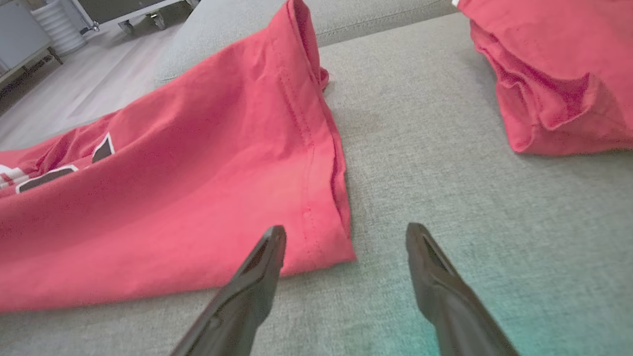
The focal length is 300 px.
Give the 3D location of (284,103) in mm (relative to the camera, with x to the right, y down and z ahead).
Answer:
(-19, -44, 185)

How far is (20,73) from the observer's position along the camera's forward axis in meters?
2.497

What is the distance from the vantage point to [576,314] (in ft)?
0.295

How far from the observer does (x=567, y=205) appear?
0.118 meters

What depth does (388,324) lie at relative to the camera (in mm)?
104

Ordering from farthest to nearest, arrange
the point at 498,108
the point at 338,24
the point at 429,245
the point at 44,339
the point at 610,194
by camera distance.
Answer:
the point at 338,24
the point at 498,108
the point at 44,339
the point at 610,194
the point at 429,245

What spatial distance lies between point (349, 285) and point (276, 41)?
0.142 meters

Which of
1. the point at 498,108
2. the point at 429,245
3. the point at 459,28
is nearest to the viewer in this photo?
the point at 429,245

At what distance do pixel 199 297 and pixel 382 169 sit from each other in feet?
0.358

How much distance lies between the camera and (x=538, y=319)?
0.092 meters

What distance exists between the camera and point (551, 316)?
91 mm

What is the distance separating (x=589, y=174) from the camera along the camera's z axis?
126 mm

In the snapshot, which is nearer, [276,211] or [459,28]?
[276,211]

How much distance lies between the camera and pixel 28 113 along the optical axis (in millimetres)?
1821

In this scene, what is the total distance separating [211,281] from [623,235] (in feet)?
0.566

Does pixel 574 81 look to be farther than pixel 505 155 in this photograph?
No

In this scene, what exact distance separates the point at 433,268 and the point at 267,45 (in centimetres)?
15.9

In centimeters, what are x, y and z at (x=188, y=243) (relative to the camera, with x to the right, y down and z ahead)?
(-6.1, 3.2, 14.4)

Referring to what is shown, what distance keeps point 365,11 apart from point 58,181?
0.461 meters

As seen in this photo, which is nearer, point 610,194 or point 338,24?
point 610,194

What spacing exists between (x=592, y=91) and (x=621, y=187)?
46 mm

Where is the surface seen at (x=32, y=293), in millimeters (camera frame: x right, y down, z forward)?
(-138, 55, 143)

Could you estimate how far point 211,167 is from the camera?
18.4 cm
